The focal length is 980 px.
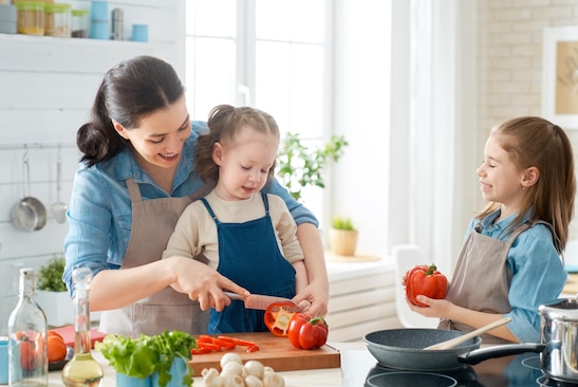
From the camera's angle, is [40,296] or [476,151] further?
[476,151]

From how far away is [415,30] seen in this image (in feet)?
20.3

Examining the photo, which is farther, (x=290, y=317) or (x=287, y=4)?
(x=287, y=4)

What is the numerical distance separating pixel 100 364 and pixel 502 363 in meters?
0.99

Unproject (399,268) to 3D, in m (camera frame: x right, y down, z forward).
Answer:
(0.62, 0.42, 5.50)

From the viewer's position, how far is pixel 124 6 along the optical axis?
4.68 metres

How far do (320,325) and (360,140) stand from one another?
3.90 m

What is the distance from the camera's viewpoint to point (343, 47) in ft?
20.7

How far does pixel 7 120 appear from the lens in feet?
13.9

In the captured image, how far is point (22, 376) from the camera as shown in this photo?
2.19 metres

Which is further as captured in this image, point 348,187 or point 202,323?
point 348,187

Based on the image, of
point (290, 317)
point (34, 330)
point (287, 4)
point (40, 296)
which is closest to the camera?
point (34, 330)

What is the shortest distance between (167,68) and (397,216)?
3.69m

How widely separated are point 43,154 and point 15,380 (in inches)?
91.3

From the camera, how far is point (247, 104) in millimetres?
5644

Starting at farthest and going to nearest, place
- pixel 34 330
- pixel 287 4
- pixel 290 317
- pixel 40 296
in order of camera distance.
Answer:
pixel 287 4, pixel 40 296, pixel 290 317, pixel 34 330

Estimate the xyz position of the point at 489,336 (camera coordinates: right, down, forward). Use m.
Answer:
(0.57, 0.41, 2.77)

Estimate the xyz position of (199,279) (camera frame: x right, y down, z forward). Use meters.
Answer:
(-0.22, 0.22, 2.46)

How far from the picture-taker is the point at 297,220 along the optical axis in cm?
306

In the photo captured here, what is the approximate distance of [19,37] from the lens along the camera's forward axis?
4.06m

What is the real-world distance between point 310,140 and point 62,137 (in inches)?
84.4

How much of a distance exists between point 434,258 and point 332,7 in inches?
68.4

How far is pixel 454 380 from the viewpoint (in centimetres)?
226
